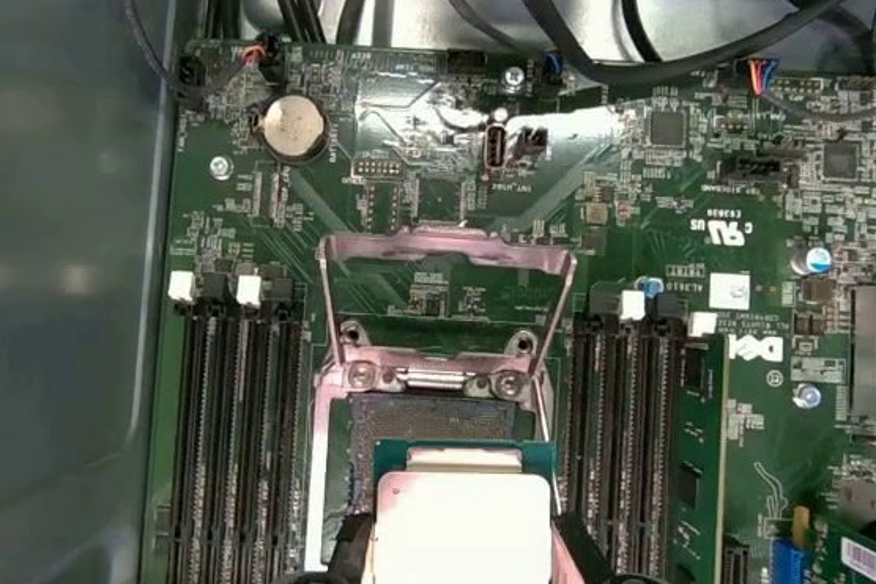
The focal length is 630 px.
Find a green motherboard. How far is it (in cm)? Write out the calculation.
Pixel: (692, 199)
Endpoints: (163, 324), (852, 330)
Apparent size = sqrt((852 - 163)^2 + (330 - 324)^2) = 689 px
Actual size ≈ 22.5 cm
Depth = focal length * actual size / apparent size = 630 * 22.5 / 689 = 20.6 cm
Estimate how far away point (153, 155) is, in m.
0.199
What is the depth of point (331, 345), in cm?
19.8
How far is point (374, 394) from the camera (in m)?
0.198
